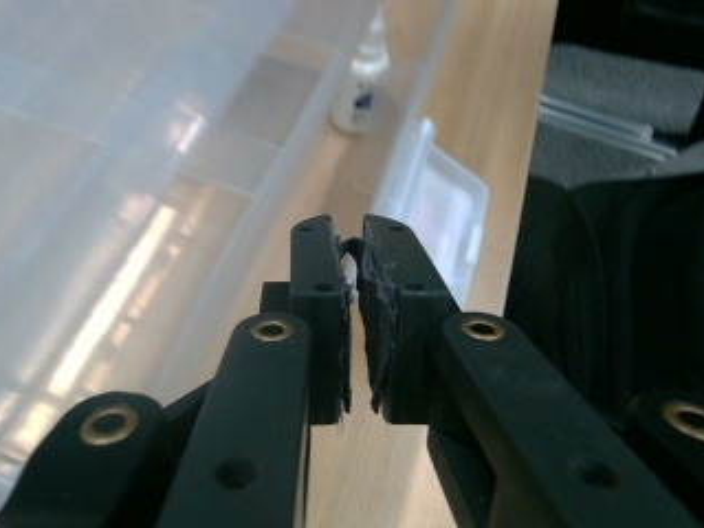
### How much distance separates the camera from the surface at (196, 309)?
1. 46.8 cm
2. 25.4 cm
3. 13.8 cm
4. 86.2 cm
2

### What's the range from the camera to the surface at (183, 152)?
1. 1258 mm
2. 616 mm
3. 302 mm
3

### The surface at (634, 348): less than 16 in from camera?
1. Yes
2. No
1

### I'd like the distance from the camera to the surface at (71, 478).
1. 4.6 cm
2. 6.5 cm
1

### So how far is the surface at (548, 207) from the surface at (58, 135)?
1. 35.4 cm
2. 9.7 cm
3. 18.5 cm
1

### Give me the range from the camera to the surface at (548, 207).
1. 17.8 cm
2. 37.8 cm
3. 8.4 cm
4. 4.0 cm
2

